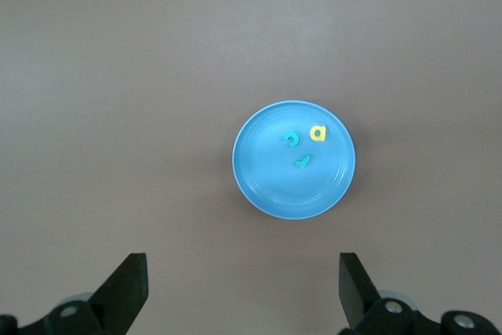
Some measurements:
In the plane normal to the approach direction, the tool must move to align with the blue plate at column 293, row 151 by 6 cm right and 0 cm up.
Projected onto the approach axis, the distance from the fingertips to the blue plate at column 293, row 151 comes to 38 cm.
